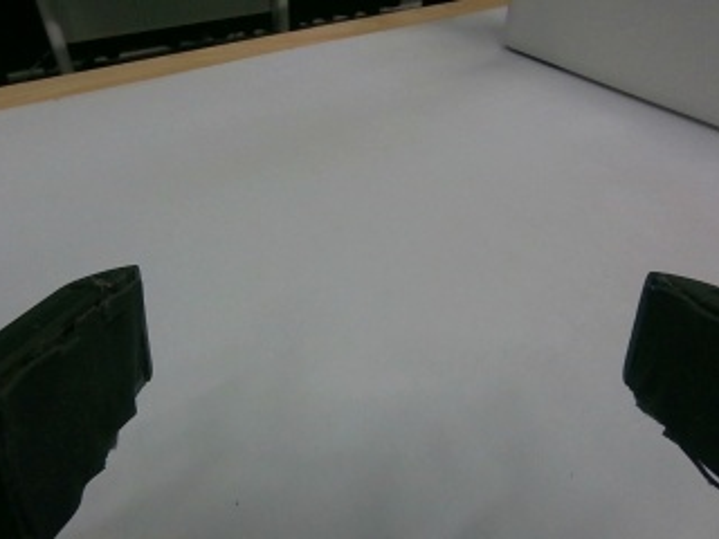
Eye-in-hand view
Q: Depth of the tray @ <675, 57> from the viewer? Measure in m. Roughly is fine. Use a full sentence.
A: Along the camera's viewing axis, the tray @ <675, 57> is 0.36 metres out.
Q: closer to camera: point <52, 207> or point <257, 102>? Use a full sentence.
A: The nearer to the camera, of point <52, 207> and point <257, 102>, is point <52, 207>.
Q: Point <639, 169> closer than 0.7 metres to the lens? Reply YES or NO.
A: YES
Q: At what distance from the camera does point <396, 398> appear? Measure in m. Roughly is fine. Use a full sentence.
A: Along the camera's viewing axis, point <396, 398> is 0.18 metres out.
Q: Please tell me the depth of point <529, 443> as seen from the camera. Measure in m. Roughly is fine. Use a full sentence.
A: In this image, the depth of point <529, 443> is roughly 0.17 metres.
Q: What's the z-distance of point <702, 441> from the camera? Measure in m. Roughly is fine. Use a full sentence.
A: Along the camera's viewing axis, point <702, 441> is 0.08 metres out.
